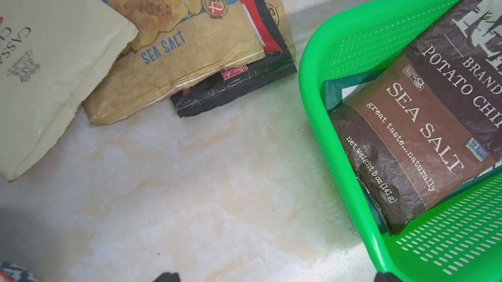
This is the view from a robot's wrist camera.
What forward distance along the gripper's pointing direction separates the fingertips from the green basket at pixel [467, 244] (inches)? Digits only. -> 3.7
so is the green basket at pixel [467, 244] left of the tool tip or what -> No.
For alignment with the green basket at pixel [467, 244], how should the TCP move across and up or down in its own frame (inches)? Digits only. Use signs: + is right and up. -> [8.0, -3.3]
